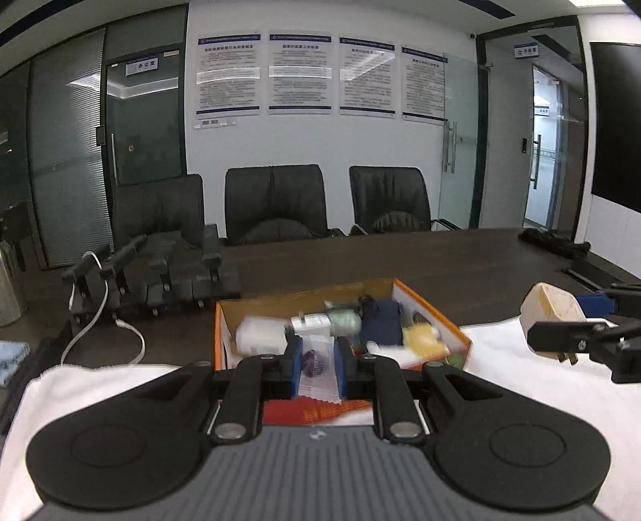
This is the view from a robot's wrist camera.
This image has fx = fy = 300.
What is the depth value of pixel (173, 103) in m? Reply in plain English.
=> Pixel (173, 103) sits about 2.25 m away.
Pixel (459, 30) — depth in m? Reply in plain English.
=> Somewhere near 2.36 m.
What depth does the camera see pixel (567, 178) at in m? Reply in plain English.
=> Maybe 3.26 m.
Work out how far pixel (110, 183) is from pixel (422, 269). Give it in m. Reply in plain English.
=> roughly 2.97 m
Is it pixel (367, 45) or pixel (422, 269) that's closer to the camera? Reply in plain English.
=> Closer: pixel (422, 269)
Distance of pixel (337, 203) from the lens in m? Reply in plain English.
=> I'd estimate 2.96 m.
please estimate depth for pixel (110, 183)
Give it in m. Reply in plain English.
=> Somewhere near 2.36 m.
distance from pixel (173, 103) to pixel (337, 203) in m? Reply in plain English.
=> 1.93 m
